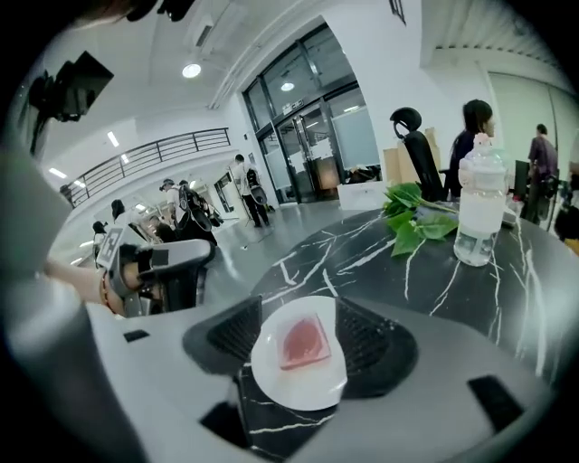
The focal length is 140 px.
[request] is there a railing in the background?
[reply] Yes, there's a dark railing up on the left.
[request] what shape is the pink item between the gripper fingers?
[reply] roughly square
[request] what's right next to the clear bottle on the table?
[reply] green leaves
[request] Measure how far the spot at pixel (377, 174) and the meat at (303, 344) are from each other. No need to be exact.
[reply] Approx. 3.4m
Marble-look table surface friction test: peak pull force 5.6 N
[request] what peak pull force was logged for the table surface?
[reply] The peak pull force was 5.6 N.
